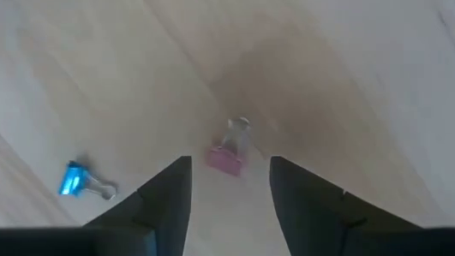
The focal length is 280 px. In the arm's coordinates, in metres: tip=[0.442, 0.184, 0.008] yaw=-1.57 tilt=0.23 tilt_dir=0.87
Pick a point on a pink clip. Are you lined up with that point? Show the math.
Pink clip: pixel (226, 158)
Where the gripper would land: (239, 161)
Error right in the image: about -0.005 m
Error up in the image: about 0.001 m
Image right, in the arm's axes = (cos(yaw), sin(yaw)) = (cos(-1.57), sin(-1.57)) = (0.001, -1.000)
Image up, in the arm's axes = (-sin(yaw), cos(yaw)) = (1.000, 0.001)
Move = error right * image right + error up * image up = -0.005 * (0.001, -1.000) + 0.001 * (1.000, 0.001) = (0.001, 0.005) m
New position = tip + move = (0.442, 0.184) + (0.001, 0.005) = (0.443, 0.189) m
Distance to move = sqrt(0.001^2 + 0.005^2) = 0.005 m
Lined up (within 0.02 m)? 0.005 < 0.02, so yes
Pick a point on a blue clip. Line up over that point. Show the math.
Blue clip: pixel (75, 179)
Where the gripper would land: (239, 161)
Error right in the image: about -0.070 m
Error up in the image: about -0.010 m
Image right, in the arm's axes = (cos(yaw), sin(yaw)) = (cos(-1.57), sin(-1.57)) = (0.001, -1.000)
Image up, in the arm's axes = (-sin(yaw), cos(yaw)) = (1.000, 0.001)
Move = error right * image right + error up * image up = -0.070 * (0.001, -1.000) + (-0.010) * (1.000, 0.001) = (-0.010, 0.070) m
New position = tip + move = (0.442, 0.184) + (-0.010, 0.070) = (0.432, 0.254) m
Distance to move = sqrt((-0.010)^2 + 0.070^2) = 0.071 m
Already lined up (within 0.02 m)? 0.071 >= 0.02, so no
